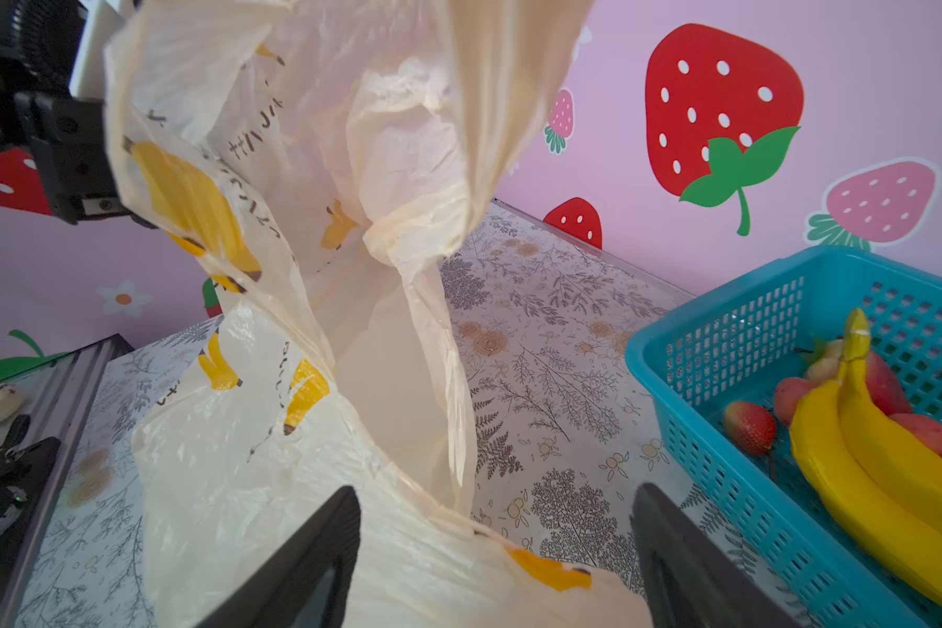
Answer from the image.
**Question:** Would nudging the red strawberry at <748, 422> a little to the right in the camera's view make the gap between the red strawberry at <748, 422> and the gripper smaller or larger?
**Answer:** larger

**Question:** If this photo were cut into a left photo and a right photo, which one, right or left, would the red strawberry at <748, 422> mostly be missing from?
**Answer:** left

